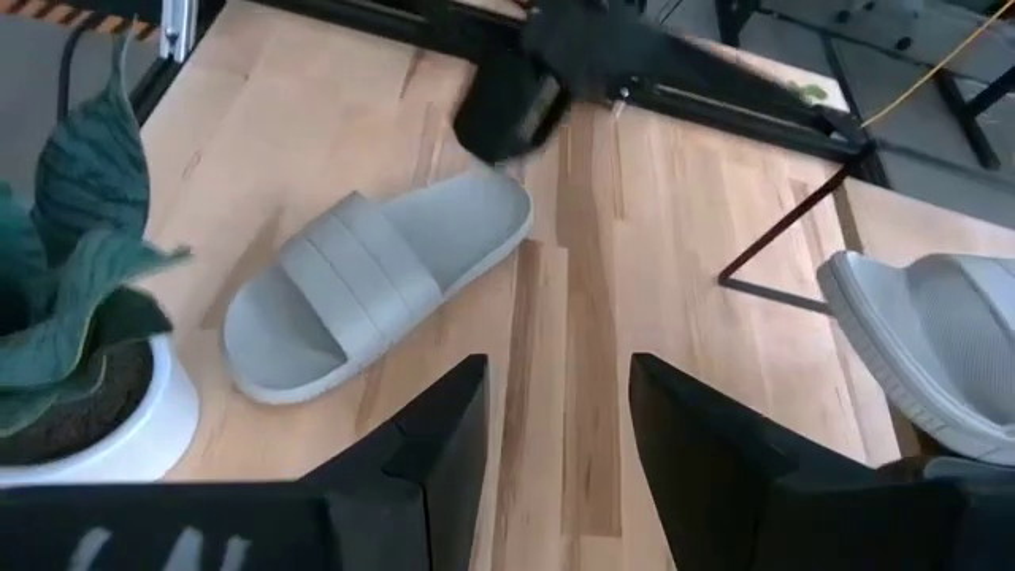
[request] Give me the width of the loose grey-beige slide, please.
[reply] Approx. 100 millimeters
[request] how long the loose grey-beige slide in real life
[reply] Approx. 251 millimeters
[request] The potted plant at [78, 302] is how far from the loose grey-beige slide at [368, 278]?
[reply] Approx. 185 millimeters
